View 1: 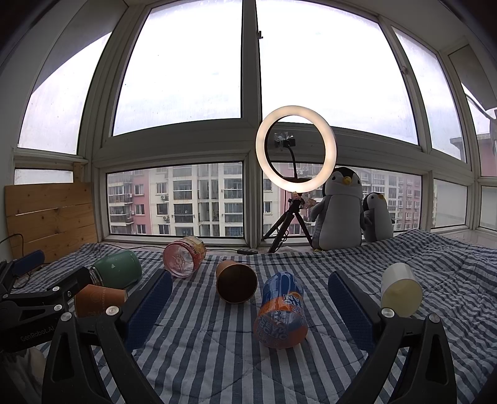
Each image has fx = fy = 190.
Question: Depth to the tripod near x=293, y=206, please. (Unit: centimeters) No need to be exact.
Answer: 58 centimetres

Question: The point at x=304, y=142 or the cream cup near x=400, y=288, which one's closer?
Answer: The cream cup near x=400, y=288

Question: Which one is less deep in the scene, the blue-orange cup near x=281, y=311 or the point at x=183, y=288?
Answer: The blue-orange cup near x=281, y=311

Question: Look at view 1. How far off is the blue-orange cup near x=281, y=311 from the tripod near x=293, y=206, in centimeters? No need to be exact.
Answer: 42 centimetres

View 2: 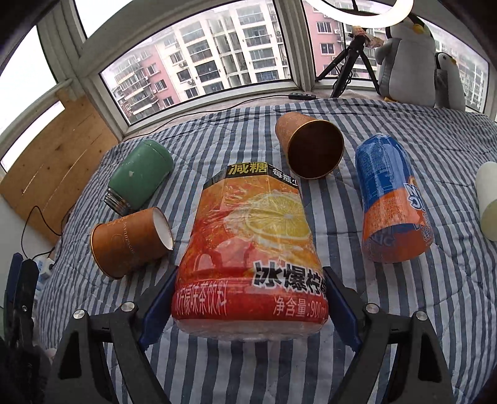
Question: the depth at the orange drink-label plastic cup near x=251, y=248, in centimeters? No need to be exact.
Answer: 8 centimetres

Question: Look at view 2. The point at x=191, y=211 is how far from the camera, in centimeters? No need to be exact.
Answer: 24 centimetres

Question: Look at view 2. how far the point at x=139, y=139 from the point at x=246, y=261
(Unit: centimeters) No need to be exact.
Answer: 53 centimetres

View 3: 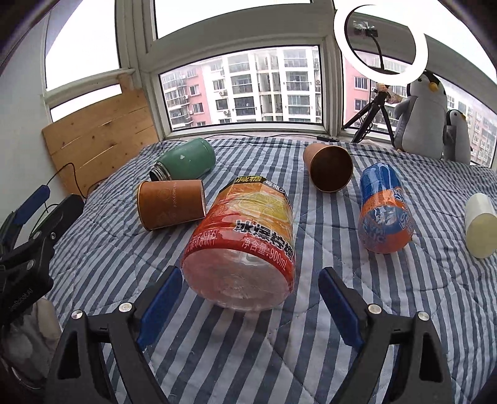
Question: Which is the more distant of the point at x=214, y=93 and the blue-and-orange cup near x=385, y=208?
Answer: The point at x=214, y=93

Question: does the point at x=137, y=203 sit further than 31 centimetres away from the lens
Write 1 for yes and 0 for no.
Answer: 0

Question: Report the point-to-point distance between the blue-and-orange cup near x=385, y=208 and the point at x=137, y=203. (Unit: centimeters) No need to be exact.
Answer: 28 centimetres

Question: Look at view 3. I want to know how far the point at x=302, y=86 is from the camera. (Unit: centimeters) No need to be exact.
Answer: 50 centimetres

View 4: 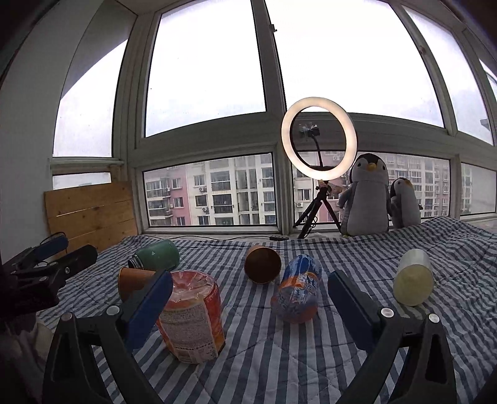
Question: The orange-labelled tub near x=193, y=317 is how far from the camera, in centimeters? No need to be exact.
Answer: 16 centimetres

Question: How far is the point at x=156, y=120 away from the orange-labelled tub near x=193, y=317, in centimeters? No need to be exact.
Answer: 88 centimetres

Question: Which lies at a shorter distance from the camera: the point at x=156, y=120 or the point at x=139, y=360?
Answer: The point at x=139, y=360

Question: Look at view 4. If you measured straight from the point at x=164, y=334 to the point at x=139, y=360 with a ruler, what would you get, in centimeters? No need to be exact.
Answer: 7 centimetres

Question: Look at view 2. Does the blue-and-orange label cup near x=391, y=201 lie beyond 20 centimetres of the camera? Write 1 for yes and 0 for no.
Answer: 0

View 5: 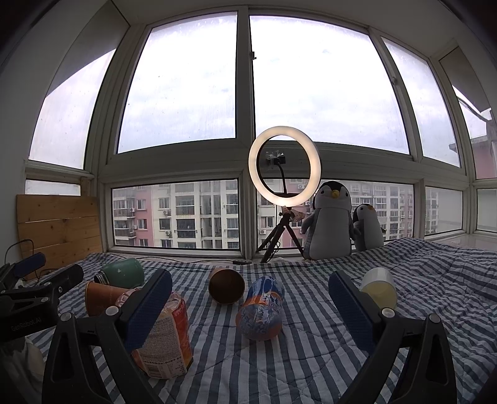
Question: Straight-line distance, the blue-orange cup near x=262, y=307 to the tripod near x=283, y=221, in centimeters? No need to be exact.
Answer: 42 centimetres

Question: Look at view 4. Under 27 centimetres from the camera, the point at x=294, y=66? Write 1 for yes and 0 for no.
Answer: 0

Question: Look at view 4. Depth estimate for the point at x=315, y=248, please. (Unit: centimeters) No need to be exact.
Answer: 50 centimetres

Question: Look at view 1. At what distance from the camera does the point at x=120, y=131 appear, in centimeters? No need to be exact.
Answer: 63 centimetres

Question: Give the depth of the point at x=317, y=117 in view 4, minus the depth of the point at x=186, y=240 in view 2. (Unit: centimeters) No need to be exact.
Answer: 36 centimetres

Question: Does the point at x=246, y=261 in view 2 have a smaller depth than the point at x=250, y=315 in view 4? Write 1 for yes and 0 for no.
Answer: 1

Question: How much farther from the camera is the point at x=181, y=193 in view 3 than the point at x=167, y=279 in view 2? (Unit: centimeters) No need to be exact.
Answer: 14 centimetres

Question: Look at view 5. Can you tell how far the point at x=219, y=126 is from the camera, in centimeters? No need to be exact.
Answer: 71 centimetres

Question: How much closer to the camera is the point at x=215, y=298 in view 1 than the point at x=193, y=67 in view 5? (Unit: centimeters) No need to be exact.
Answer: 36 centimetres

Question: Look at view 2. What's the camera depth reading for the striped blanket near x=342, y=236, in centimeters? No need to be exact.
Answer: 17 centimetres

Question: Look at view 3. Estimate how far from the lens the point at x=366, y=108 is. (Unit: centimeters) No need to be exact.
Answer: 41 centimetres

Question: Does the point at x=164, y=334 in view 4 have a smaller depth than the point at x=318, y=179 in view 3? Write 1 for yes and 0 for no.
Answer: 1

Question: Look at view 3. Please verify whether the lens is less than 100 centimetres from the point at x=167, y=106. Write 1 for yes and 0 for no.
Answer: 1

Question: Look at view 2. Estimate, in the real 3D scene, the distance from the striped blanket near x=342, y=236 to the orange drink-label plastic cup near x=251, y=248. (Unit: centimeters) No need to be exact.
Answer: 13 centimetres

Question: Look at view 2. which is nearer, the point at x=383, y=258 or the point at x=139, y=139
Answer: The point at x=383, y=258

